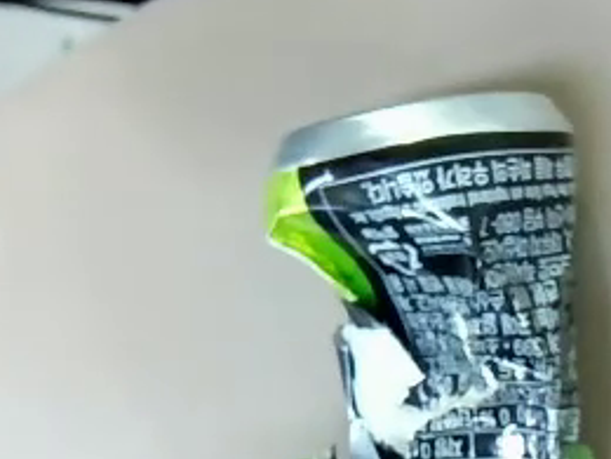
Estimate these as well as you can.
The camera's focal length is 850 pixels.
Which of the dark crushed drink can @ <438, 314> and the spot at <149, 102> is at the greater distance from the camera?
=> spot at <149, 102>
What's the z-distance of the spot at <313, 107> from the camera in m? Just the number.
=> 0.179
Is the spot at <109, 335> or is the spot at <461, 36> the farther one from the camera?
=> spot at <109, 335>
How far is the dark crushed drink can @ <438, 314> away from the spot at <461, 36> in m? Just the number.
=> 0.062
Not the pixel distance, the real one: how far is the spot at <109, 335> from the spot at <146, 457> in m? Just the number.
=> 0.032
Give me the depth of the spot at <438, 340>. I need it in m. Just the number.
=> 0.126
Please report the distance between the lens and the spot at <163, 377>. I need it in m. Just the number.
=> 0.206
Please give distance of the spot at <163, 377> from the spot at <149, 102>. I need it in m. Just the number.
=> 0.066
